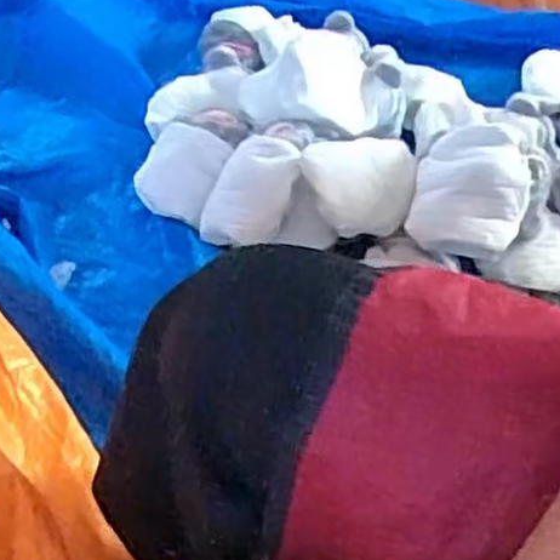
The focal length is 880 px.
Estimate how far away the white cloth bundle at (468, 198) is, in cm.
99.4
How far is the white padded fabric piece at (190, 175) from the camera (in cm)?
113.5
